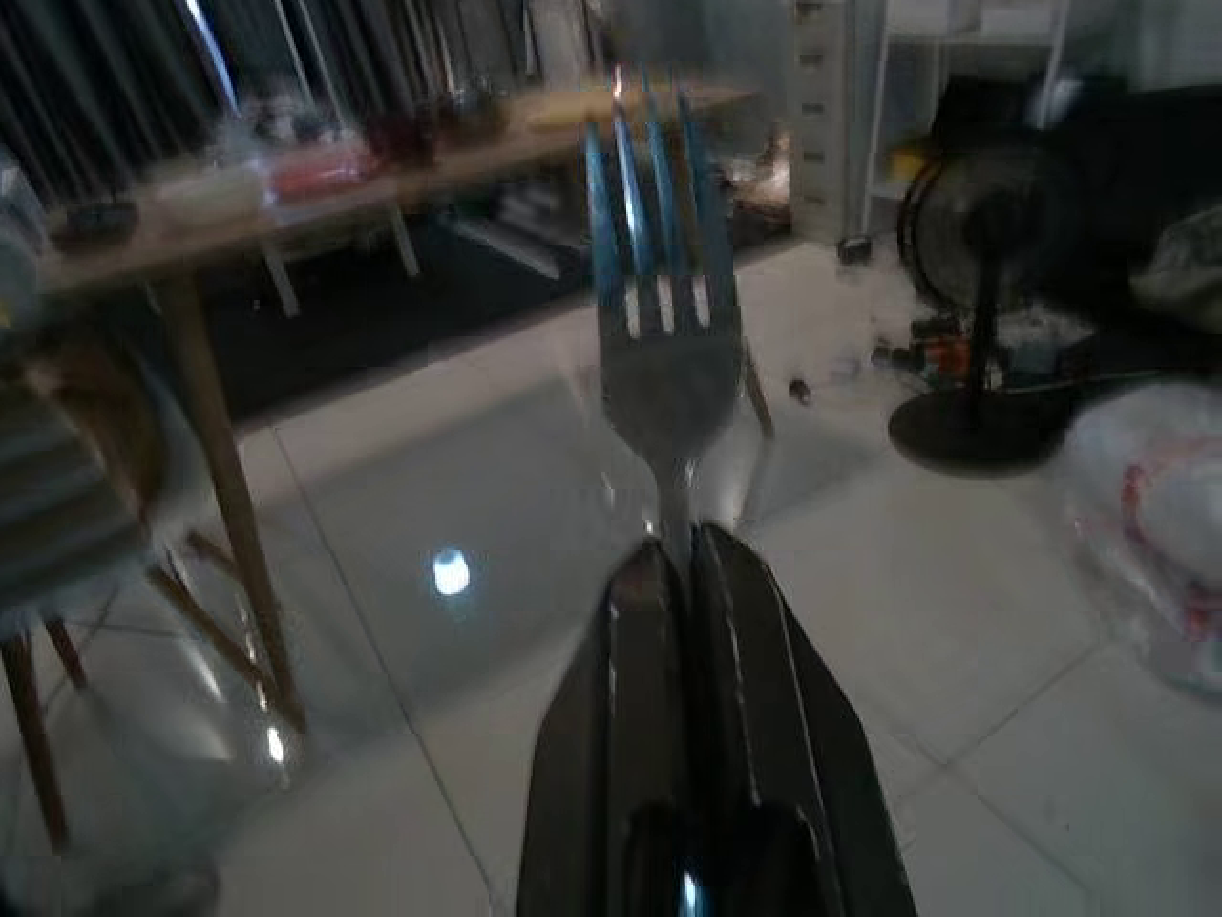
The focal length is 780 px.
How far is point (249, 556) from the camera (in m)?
1.133
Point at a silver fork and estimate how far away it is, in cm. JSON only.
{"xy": [669, 381], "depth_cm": 12.4}
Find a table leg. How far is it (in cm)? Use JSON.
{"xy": [180, 297], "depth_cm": 101.7}
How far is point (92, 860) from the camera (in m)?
1.019
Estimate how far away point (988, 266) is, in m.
1.303
